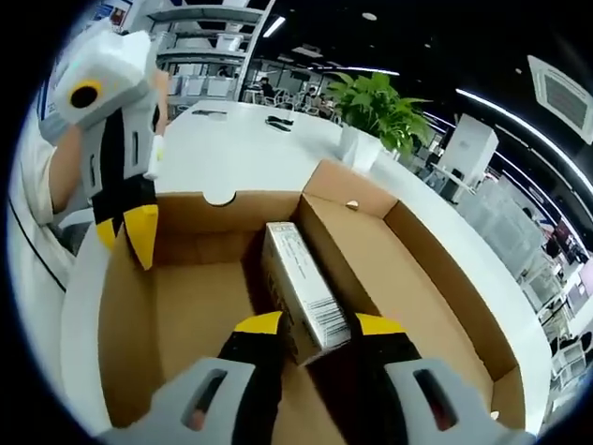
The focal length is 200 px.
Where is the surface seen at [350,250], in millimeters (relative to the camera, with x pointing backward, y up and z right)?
(-145, -21, 41)

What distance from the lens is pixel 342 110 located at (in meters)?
0.543

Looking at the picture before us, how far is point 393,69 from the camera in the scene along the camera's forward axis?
332.0 centimetres

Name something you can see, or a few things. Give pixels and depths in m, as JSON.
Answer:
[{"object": "small printed carton", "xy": [300, 288], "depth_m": 0.132}]

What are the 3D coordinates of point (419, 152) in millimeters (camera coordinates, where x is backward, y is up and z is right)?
(-4662, 2076, 3511)

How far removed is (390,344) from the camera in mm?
68

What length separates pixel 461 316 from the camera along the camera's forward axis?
0.147 m

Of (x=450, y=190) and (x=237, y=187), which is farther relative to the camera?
(x=450, y=190)

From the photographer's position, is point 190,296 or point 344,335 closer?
point 344,335

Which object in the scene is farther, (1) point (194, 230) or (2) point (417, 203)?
(2) point (417, 203)

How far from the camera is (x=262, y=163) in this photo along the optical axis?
443 mm

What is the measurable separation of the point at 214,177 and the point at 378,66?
5.458 m

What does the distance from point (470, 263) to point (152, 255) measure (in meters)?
0.639

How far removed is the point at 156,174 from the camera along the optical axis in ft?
0.375

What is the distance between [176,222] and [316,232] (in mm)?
122

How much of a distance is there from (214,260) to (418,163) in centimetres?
571.5

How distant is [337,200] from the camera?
0.681ft

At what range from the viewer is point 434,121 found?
400.1cm
